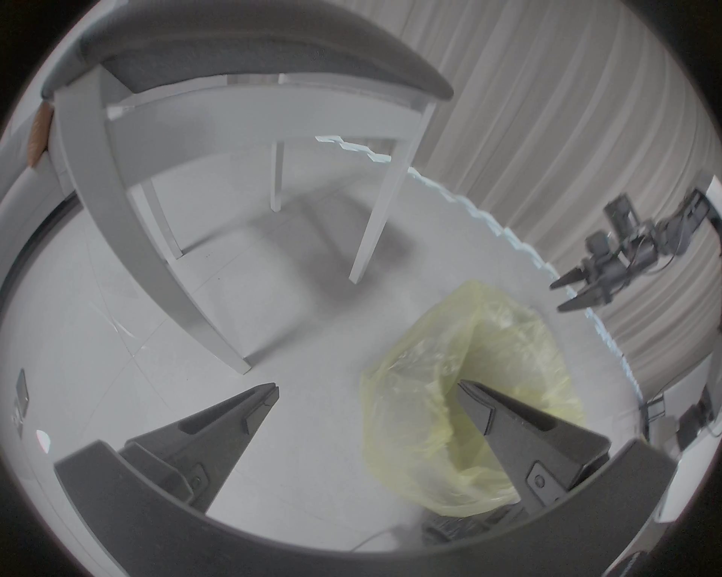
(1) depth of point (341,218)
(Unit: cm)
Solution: ~65.6cm
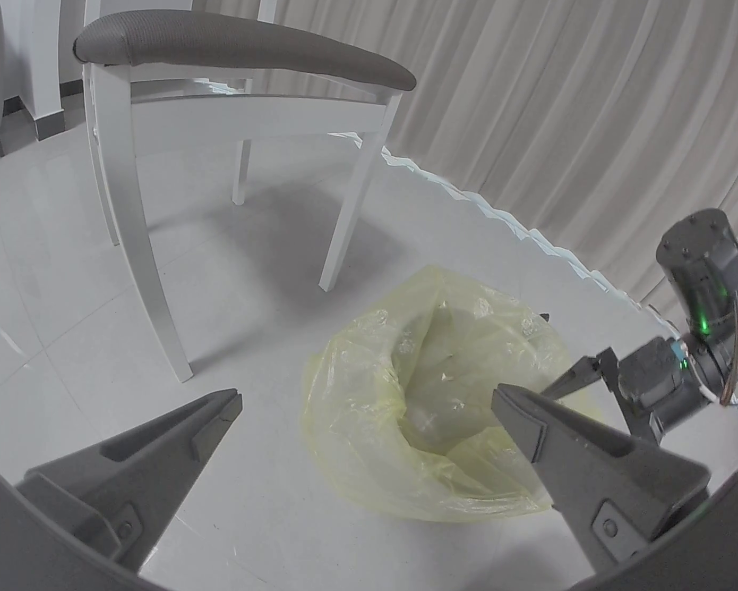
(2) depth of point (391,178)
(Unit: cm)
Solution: ~114.4cm
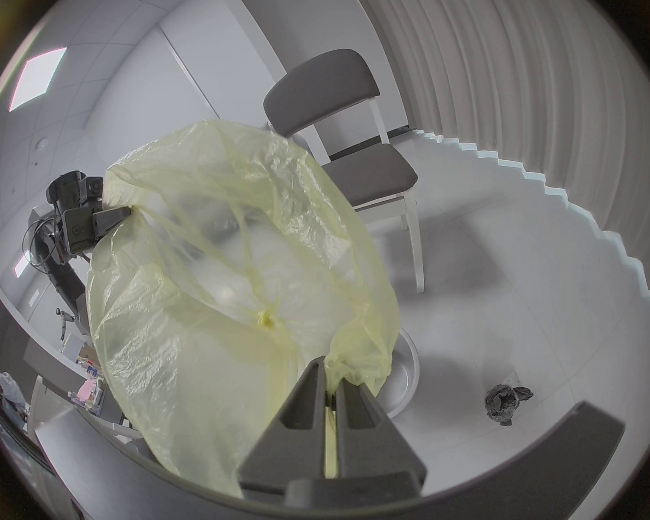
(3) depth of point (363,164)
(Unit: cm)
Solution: ~47.2cm
